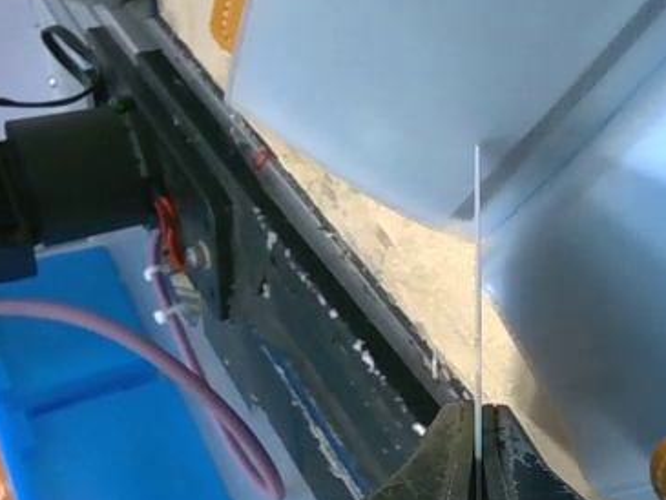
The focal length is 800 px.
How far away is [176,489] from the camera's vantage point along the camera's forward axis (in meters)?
0.538

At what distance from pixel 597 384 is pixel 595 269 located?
0.025 meters

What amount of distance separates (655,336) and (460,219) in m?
0.051

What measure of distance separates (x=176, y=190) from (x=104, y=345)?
0.245 meters

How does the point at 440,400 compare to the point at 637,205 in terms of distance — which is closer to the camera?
the point at 637,205

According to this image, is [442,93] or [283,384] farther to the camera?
[283,384]

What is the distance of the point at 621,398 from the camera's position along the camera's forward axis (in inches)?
5.55

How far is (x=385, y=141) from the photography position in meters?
0.157

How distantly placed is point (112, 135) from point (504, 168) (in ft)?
0.992

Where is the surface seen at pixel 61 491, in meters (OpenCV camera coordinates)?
(-0.166, 0.151, 0.527)

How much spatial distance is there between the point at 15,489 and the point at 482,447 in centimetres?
47.6

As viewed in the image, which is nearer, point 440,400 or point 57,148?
point 440,400

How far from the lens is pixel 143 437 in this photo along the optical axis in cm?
56.6

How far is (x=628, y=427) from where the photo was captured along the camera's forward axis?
141 mm

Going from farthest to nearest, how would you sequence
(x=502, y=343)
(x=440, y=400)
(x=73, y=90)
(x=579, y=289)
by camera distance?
1. (x=73, y=90)
2. (x=440, y=400)
3. (x=502, y=343)
4. (x=579, y=289)

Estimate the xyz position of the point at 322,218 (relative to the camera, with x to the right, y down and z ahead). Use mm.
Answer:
(-3, -11, 288)

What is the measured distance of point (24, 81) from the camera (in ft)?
2.287

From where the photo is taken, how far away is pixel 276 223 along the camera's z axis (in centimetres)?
32.2

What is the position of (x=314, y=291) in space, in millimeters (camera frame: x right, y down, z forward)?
(-6, 15, 295)

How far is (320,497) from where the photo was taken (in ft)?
1.130

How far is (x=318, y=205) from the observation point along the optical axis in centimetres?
27.8

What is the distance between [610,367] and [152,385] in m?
0.495

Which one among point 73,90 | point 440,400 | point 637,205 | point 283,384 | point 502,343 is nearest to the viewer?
point 637,205
